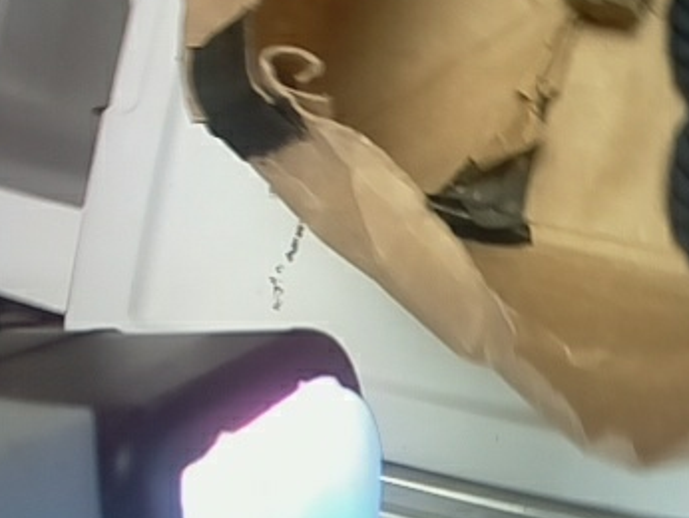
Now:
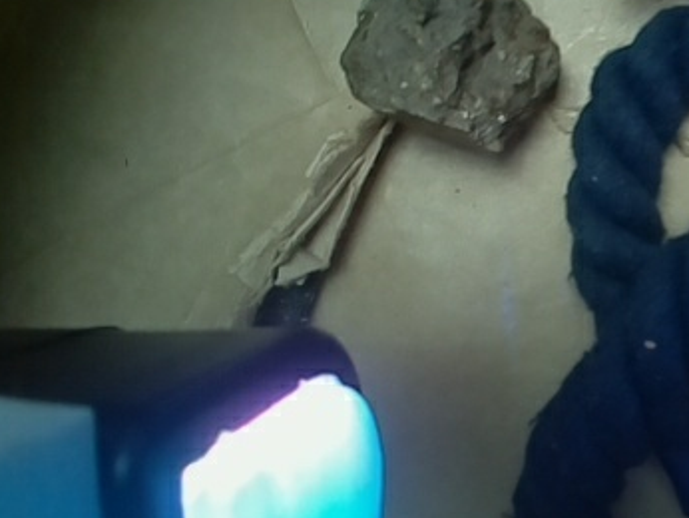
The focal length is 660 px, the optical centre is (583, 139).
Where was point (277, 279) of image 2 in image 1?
[538, 94]
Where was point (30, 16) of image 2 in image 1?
out of view
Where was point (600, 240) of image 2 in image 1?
out of view
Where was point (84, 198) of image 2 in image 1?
[400, 80]
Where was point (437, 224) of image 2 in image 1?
[601, 66]
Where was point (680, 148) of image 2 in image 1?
out of view
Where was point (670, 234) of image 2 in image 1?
out of view
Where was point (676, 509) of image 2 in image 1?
out of view
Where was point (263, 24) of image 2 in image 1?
out of view
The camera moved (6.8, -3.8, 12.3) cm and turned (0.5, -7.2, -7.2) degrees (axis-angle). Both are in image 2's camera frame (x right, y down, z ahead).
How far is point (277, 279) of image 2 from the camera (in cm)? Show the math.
In image 1: (538, 94)
Lens distortion: small
Without the rotation = (538, 94) rotated by (-0.5, 7.2, 7.2) degrees = (626, 100)
Shift in x = 626 - 277 = 349 px
Pixels from centre = 626 - 583 = 43 px
Depth = (focal length * move right - pixels from centre * move ahead) / shift = (660 * 6.8 - 43 * 12.3) / 349 = (4488 - 528.9) / 349 = 3959.1 / 349 = 11.3 cm
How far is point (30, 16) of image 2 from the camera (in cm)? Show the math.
In image 1: out of view, so can't triangulate
Estimated depth ≈ 13.2 cm
